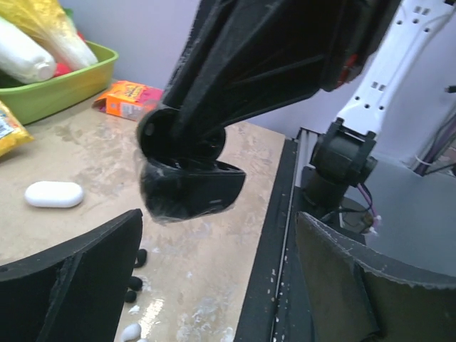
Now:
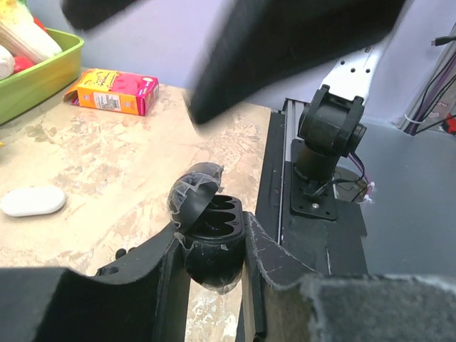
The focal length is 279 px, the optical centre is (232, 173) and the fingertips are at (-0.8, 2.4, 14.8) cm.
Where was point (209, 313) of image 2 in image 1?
[208, 322]
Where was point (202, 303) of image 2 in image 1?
[202, 311]
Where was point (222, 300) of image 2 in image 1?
[222, 311]
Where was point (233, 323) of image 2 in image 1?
[230, 335]
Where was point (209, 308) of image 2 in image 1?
[208, 317]
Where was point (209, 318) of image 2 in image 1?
[207, 326]
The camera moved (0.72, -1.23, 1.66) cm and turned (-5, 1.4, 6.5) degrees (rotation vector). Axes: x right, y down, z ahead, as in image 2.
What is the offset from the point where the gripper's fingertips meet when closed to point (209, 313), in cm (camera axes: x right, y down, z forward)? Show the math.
In image 1: (208, 322)
Lens distortion: small
With the camera's turn undone = (208, 322) rotated by (5, -1.4, -6.5) degrees = (217, 294)
Parallax in y = 294 - 313 = -19 px
Pixels from centre = 294 - 173 = 121 px
Depth = (focal length · move down - pixels from centre · move ahead) / parallax = (279 · (-1.23) - 121 · 1.66) / (-19) = (-343.17 - 200.86) / (-19) = -544.03 / (-19) = 28.6 cm
Right of the camera ≈ -2.4 cm
Down from the camera ≈ 14.6 cm
From the fingertips = (right, down, depth) - fingertips = (-2.4, 14.6, 28.6) - (-0.8, 2.4, 14.8) = (-1.6, 12.2, 13.8) cm
Would the fingertips close on that exact spot? no
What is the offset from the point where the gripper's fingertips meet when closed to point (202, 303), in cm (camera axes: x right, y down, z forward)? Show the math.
In image 1: (202, 311)
Lens distortion: small
With the camera's turn undone = (202, 311) rotated by (5, -1.4, -6.5) degrees = (210, 285)
Parallax in y = 285 - 303 = -18 px
Pixels from centre = 285 - 173 = 112 px
Depth = (focal length · move down - pixels from centre · move ahead) / parallax = (279 · (-1.23) - 112 · 1.66) / (-18) = (-343.17 - 185.92) / (-18) = -529.09 / (-18) = 29.4 cm
Right of the camera = (x - centre x) · depth / focal length = (202 - 232) · 29.4 / 279 = -3.2 cm
Down from the camera = (y - centre y) · depth / focal length = (303 - 173) · 29.4 / 279 = 13.7 cm
From the fingertips = (right, down, depth) - fingertips = (-3.2, 13.7, 29.4) - (-0.8, 2.4, 14.8) = (-2.4, 11.3, 14.6) cm
Would the fingertips close on that exact spot? no
